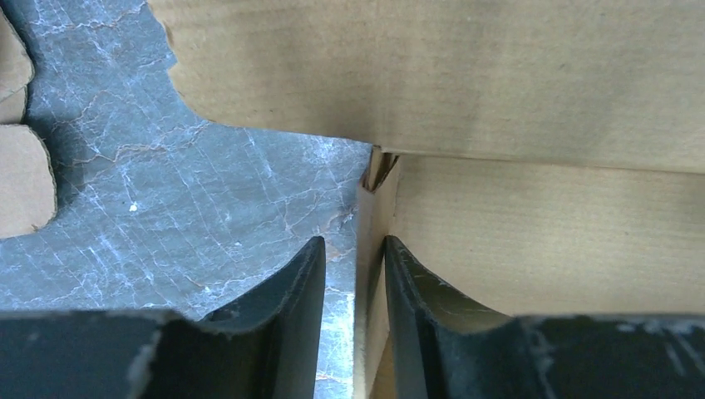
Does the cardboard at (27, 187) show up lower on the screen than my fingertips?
no
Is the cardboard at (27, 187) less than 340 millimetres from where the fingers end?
yes
